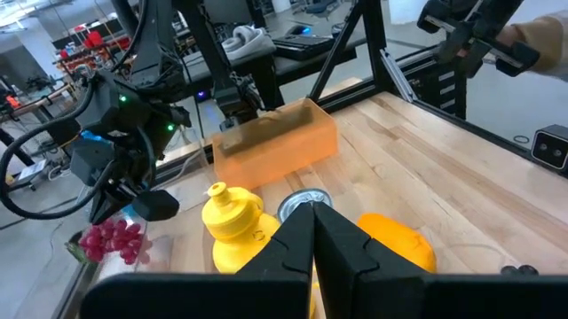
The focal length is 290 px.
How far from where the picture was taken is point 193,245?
497 mm

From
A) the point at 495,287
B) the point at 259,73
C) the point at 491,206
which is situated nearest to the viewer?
the point at 495,287

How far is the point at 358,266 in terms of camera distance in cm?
6.1

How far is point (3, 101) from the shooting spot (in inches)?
139.88

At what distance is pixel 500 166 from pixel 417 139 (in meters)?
0.146

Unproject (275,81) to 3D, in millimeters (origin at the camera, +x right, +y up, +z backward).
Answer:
(-39, 287, -1015)

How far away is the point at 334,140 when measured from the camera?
576 millimetres

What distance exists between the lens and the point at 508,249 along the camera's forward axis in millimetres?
320

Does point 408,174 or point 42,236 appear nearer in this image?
point 408,174

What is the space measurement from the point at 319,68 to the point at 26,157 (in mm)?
4522

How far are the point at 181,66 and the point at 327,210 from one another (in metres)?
0.417

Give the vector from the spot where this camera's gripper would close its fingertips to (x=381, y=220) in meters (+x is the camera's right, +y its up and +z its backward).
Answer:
(0.107, -0.053, -0.246)

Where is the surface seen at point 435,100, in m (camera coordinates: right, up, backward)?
(0.414, 0.172, -0.795)

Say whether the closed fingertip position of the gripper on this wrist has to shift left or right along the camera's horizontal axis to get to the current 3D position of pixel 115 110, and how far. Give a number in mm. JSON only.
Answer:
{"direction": "left", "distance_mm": 217}

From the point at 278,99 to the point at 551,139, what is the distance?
2.632 feet

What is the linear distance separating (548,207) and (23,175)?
16.045ft

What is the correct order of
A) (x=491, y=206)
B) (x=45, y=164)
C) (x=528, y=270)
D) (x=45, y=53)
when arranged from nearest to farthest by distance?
(x=528, y=270) → (x=491, y=206) → (x=45, y=164) → (x=45, y=53)

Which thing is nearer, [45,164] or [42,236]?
[42,236]

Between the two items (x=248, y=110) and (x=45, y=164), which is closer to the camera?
(x=248, y=110)

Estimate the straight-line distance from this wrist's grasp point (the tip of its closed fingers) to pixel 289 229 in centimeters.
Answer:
3.1

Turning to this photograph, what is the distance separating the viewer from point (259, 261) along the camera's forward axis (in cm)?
6.2

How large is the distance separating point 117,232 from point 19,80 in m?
5.003

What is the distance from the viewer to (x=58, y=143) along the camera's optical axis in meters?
3.713

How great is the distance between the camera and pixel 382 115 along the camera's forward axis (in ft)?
2.151

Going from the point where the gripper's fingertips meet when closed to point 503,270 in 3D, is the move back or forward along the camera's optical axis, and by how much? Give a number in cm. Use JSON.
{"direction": "forward", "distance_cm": 18.4}

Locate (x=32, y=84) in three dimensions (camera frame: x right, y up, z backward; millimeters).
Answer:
(-3591, 1099, -4019)

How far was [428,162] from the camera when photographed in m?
0.479
